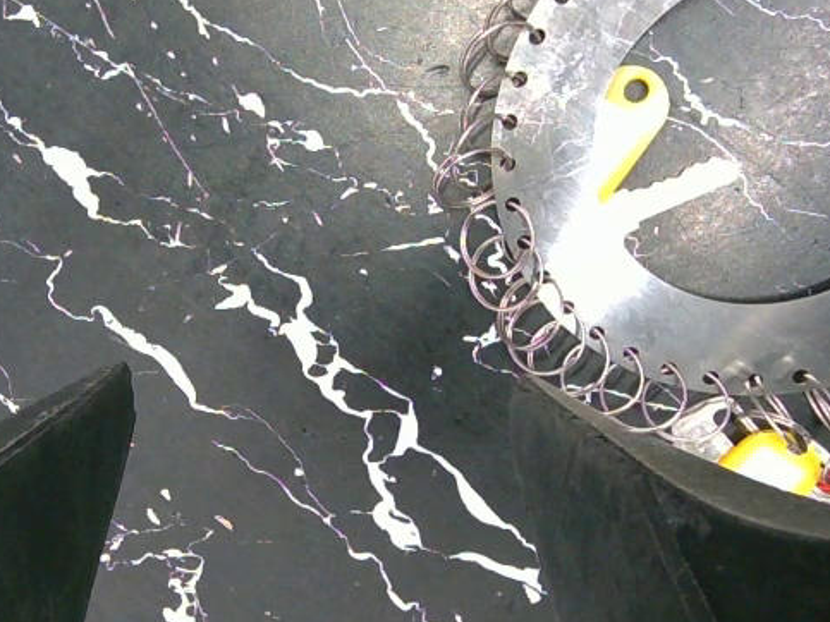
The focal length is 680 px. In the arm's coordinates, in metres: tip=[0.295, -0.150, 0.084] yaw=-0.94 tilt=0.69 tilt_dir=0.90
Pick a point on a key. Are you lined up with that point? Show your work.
Key: at (763, 457)
Where the gripper would land, going straight down: (362, 315)
Offset right in the picture ≈ 0.118 m
Offset up in the picture ≈ -0.034 m
Picture right, in the arm's axes = (cos(yaw), sin(yaw)) = (cos(-0.94), sin(-0.94)) = (0.590, -0.808)
Picture up, in the arm's axes = (-sin(yaw), cos(yaw)) = (0.808, 0.590)
Move = offset right × picture right + offset up × picture up = 0.118 × (0.590, -0.808) + (-0.034) × (0.808, 0.590) = (0.042, -0.115) m
Goal = tip + move = (0.295, -0.150) + (0.042, -0.115) = (0.337, -0.265) m
Distance to move = √(0.042² + (-0.115)²) = 0.122 m
Lined up (within 0.02 m)? 0.122 ≥ 0.02, so no
